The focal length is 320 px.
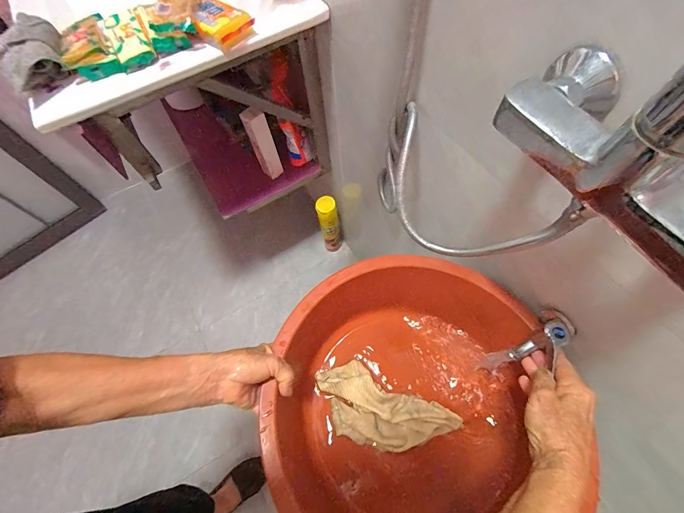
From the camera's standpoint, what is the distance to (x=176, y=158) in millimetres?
1478

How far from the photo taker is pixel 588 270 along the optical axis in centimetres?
34.5

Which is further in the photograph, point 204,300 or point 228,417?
point 204,300

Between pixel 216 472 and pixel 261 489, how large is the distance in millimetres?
138

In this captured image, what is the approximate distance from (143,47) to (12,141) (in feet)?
3.249

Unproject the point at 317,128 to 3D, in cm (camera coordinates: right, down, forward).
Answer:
(-6.3, -32.3, 79.9)

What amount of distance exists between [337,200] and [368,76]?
1.417ft

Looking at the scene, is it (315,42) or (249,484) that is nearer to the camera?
(315,42)

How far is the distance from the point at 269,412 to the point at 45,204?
139.8 centimetres

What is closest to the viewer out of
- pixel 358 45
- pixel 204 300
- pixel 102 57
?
pixel 102 57

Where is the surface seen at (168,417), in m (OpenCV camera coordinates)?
(-0.548, 0.508, 0.995)

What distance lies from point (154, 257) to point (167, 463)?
0.742 m

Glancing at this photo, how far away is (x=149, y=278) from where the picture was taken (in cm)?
123.6

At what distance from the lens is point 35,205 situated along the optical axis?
1174 millimetres

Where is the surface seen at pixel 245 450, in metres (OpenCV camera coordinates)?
(-0.288, 0.577, 0.940)

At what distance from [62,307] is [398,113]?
1365mm

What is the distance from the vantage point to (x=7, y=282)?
47.91 inches

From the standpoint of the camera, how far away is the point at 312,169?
2.945ft

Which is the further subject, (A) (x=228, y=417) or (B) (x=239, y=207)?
(A) (x=228, y=417)

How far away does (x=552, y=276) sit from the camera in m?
0.398

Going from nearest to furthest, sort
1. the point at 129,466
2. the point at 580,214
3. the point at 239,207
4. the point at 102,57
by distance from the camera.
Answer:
the point at 580,214 < the point at 102,57 < the point at 239,207 < the point at 129,466

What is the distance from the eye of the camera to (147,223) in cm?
138.2

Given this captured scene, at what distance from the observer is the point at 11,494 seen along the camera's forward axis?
90.5cm
